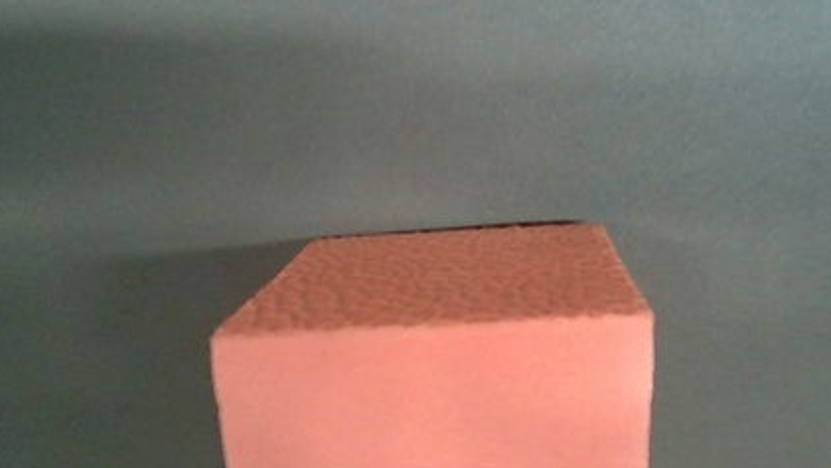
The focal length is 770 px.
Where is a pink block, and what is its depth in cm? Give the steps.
Pixel: (435, 395)
Opposite edges: (224, 448), (646, 448)
Apparent span = 646 − 224 = 422 px
Real span ≈ 5.9 cm
Distance = focal length × real span ÷ apparent span = 770 × 5.9 ÷ 422 = 10.8 cm
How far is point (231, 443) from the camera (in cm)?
10.5
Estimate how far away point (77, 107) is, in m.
0.149
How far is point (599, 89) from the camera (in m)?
0.159
